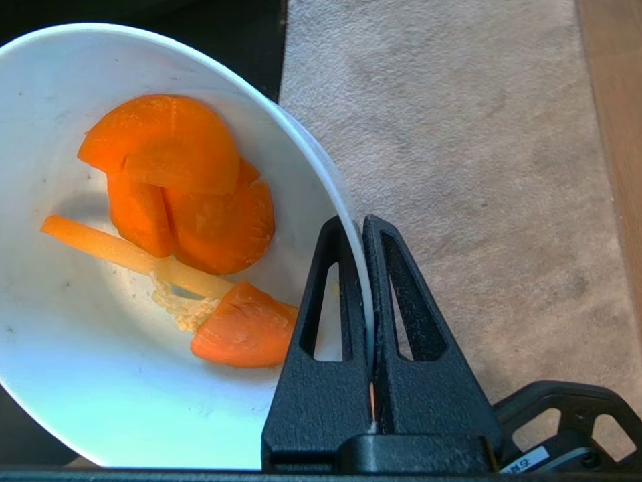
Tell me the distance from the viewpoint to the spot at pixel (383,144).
739mm

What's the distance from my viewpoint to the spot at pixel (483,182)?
752mm

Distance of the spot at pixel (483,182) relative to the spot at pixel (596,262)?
268mm

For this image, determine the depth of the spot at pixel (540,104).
726mm

